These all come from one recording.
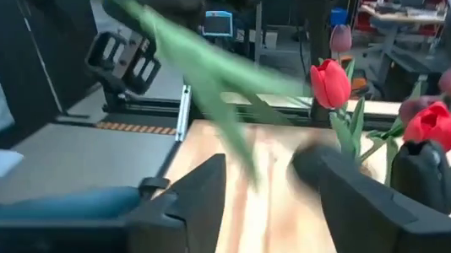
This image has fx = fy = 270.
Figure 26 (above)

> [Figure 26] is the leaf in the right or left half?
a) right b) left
a
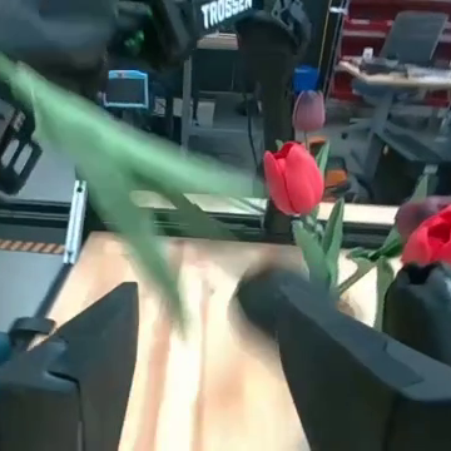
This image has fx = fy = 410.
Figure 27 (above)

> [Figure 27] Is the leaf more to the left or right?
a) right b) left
a
